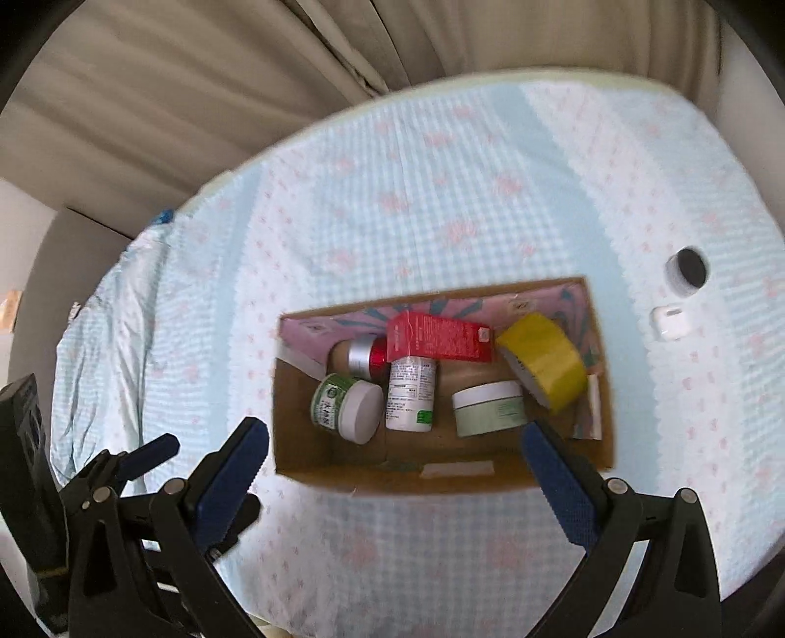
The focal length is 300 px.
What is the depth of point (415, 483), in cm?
23.3
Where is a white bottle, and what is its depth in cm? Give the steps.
Location: (410, 392)
Endpoints: (387, 391), (434, 396)
Apparent size = √((434 − 387)² + (396 − 391)²) = 47 px
Actual size ≈ 4.9 cm
Distance = focal length × actual size / apparent size = 300 × 4.9 / 47 = 31.3 cm
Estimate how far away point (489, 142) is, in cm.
39.2
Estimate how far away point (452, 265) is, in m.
0.36
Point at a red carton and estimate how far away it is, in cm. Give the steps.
Location: (438, 336)
Endpoints: (440, 316), (440, 360)
Apparent size = 360 − 316 = 44 px
Actual size ≈ 4.0 cm
Distance = focal length × actual size / apparent size = 300 × 4.0 / 44 = 27.3 cm
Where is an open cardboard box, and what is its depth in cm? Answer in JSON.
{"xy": [441, 479], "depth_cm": 23.5}
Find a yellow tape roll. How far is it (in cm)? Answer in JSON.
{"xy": [547, 360], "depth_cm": 22.1}
